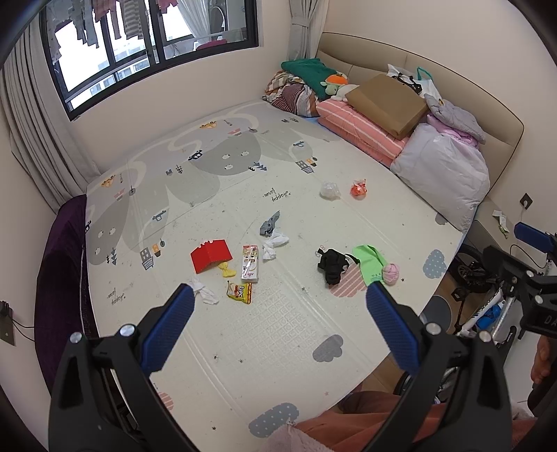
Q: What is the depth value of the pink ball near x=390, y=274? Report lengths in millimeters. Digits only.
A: 640
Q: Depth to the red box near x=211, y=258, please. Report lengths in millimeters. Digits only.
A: 687
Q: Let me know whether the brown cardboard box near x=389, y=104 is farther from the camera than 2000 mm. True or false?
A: False
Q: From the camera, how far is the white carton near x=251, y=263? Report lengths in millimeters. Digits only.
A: 680
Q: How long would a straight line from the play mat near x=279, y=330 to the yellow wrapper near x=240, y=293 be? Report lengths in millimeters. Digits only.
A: 169
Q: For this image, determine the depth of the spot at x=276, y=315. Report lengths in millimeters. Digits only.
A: 615
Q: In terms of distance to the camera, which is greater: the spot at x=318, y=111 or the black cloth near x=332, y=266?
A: spot at x=318, y=111
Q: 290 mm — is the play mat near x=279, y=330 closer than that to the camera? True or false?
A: False
